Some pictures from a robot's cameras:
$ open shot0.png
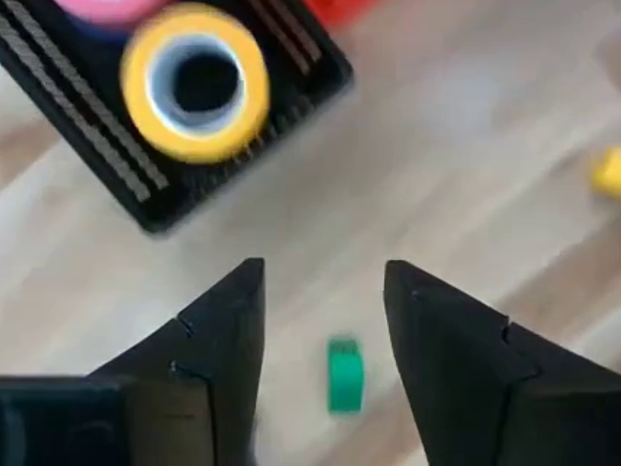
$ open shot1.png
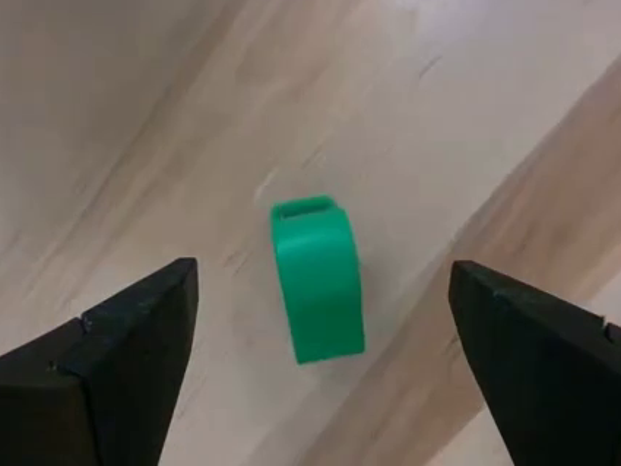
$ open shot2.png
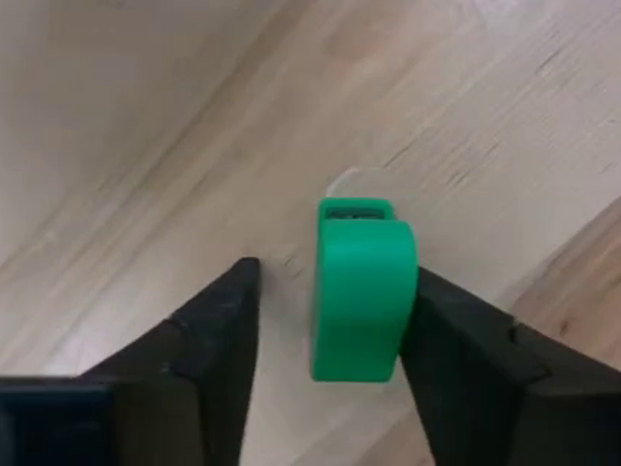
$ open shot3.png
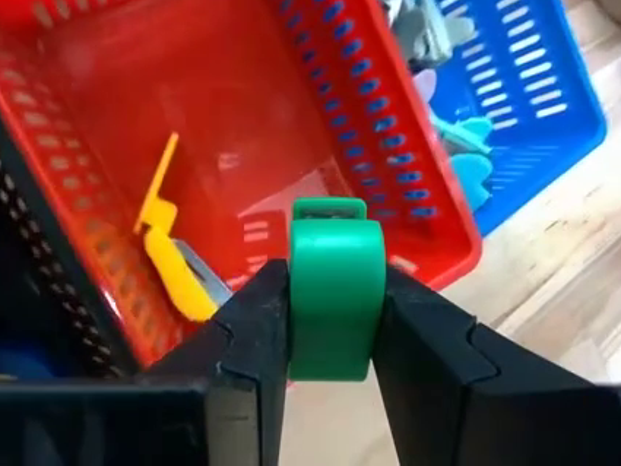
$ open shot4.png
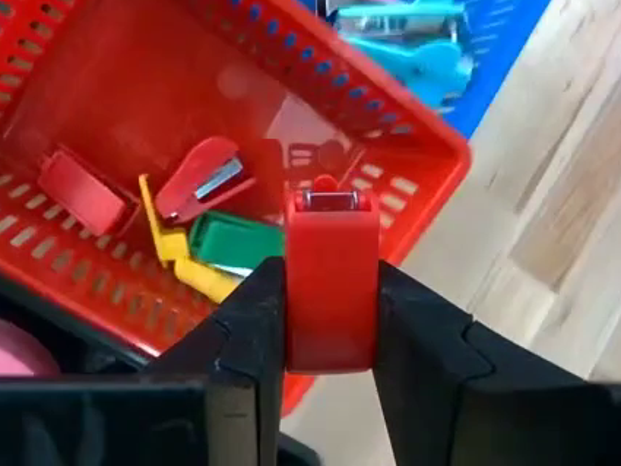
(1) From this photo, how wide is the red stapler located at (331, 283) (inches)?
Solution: About 0.7 inches.
